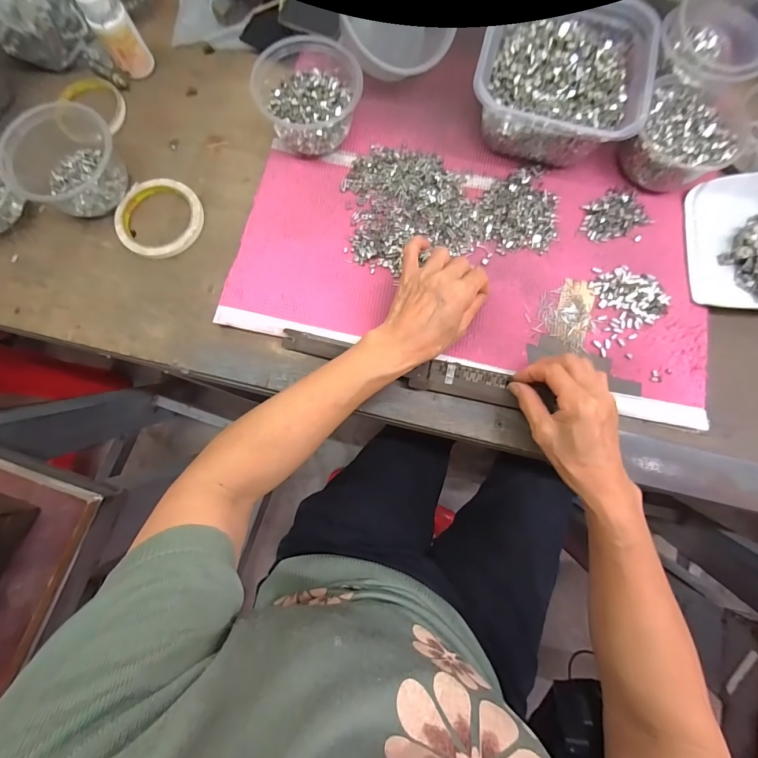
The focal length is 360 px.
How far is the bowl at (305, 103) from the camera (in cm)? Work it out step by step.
Edge pixels: (305, 35), (305, 156)
Physical span ≈ 13.8 cm
Apparent span = 156 − 35 = 121 px
Depth = focal length × physical span ÷ apparent span = 360 × 13.8 ÷ 121 = 41.1 cm
